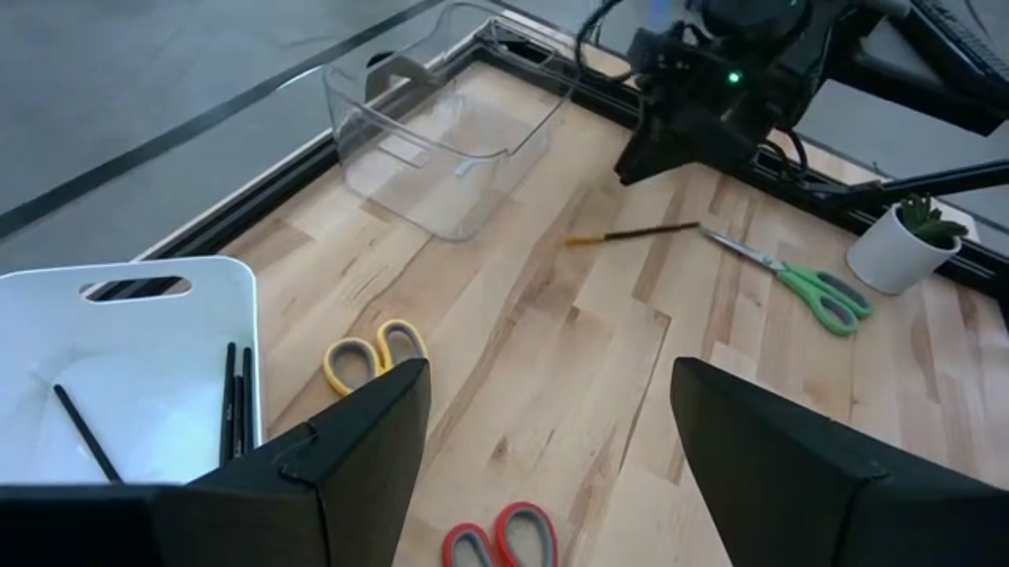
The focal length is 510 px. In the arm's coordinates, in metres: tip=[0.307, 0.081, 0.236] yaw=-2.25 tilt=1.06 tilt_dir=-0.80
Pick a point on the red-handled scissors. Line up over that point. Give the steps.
Red-handled scissors: pixel (467, 534)
Spot straight below the gripper: below the image
Gap right in the image ≈ 0.015 m
Gap up in the image ≈ 0.031 m
Image right, in the arm's axes = (cos(yaw), sin(yaw)) = (cos(-2.25), sin(-2.25)) = (-0.628, -0.778)
Image up, in the arm's axes = (-sin(yaw), cos(yaw)) = (0.778, -0.628)
Move = gap right × image right + gap up × image up = 0.015 × (-0.628, -0.778) + 0.031 × (0.778, -0.628) = (0.015, -0.031) m
New position = tip + move = (0.307, 0.081) + (0.015, -0.031) = (0.322, 0.050) m
Distance to move = √(0.015² + (-0.031)²) = 0.034 m
Lined up before moving (within 0.02 m)? 0.034 ≥ 0.02, so no
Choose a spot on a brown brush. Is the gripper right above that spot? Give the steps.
Brown brush: pixel (590, 238)
Spot straight below the gripper: below the image
Gap right in the image ≈ 0.126 m
Gap up in the image ≈ 0.317 m
Image right, in the arm's axes = (cos(yaw), sin(yaw)) = (cos(-2.25), sin(-2.25)) = (-0.628, -0.778)
Image up, in the arm's axes = (-sin(yaw), cos(yaw)) = (0.778, -0.628)
Move = gap right × image right + gap up × image up = 0.126 × (-0.628, -0.778) + 0.317 × (0.778, -0.628) = (0.167, -0.297) m
New position = tip + move = (0.307, 0.081) + (0.167, -0.297) = (0.474, -0.216) m
Distance to move = √(0.167² + (-0.297)²) = 0.341 m
Lined up (within 0.02 m)? 0.341 ≥ 0.02, so no
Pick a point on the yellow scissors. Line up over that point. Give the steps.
Yellow scissors: pixel (401, 340)
Spot straight below the gripper: below the image
Gap right in the image ≈ -0.045 m
Gap up in the image ≈ 0.168 m
Image right, in the arm's axes = (cos(yaw), sin(yaw)) = (cos(-2.25), sin(-2.25)) = (-0.628, -0.778)
Image up, in the arm's axes = (-sin(yaw), cos(yaw)) = (0.778, -0.628)
Move = gap right × image right + gap up × image up = -0.045 × (-0.628, -0.778) + 0.168 × (0.778, -0.628) = (0.159, -0.070) m
New position = tip + move = (0.307, 0.081) + (0.159, -0.070) = (0.466, 0.011) m
Distance to move = √(0.159² + (-0.070)²) = 0.174 m
Lined up before moving (within 0.02 m)? 0.174 ≥ 0.02, so no
